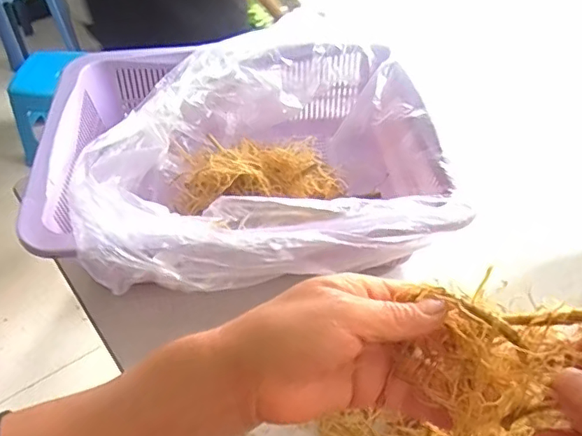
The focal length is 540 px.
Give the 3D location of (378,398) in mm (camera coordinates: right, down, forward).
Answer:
(48, 101, 308)

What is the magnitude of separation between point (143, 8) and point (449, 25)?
1744mm

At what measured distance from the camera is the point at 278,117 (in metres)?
0.55

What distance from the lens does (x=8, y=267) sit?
4.339 ft

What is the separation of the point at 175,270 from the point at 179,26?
52.2 cm

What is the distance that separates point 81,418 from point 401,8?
89.95 inches

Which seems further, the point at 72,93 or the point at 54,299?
the point at 54,299

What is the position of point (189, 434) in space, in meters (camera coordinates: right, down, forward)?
(-0.054, 0.115, 0.285)

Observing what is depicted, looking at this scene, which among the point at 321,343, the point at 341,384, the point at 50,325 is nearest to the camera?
the point at 321,343

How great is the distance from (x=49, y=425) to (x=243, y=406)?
0.361 feet

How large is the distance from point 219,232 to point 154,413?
0.428 feet

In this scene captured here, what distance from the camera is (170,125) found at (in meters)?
0.51

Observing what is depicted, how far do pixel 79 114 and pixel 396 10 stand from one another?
6.602 feet

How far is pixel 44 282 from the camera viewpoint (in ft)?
4.22

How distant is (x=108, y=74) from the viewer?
0.53 m

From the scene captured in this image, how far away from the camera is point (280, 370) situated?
0.898ft

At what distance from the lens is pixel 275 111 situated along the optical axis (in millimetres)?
545

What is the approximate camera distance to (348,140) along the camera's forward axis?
1.760 ft

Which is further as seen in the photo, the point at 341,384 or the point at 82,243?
the point at 82,243

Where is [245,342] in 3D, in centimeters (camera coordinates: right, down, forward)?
(-2.3, 6.3, 27.4)

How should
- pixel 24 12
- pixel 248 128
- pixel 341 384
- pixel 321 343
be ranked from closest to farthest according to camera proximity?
pixel 321 343, pixel 341 384, pixel 248 128, pixel 24 12

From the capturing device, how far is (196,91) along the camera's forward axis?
50.5 centimetres

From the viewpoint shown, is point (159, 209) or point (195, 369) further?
point (159, 209)
